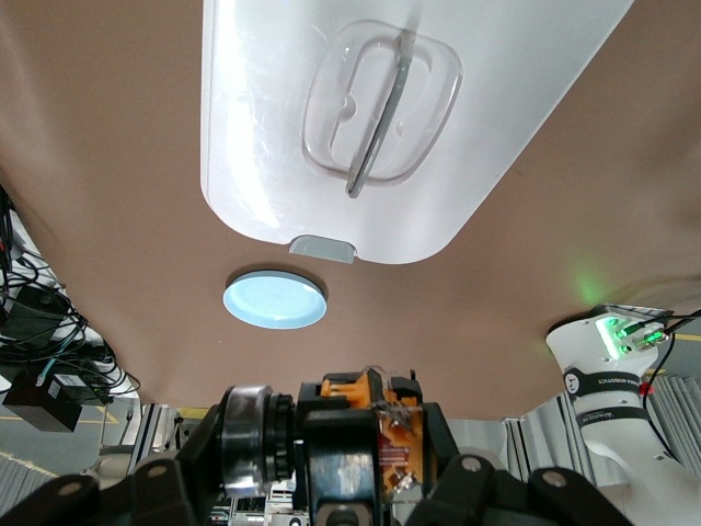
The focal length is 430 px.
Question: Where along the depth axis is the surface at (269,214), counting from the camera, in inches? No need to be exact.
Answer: 15 inches

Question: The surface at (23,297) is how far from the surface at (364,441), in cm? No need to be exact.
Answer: 91 centimetres

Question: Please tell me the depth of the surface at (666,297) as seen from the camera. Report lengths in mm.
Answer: 801 millimetres

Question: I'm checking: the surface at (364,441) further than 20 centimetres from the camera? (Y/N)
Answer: N

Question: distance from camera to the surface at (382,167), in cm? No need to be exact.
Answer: 34 centimetres

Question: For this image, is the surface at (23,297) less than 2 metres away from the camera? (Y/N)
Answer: Y

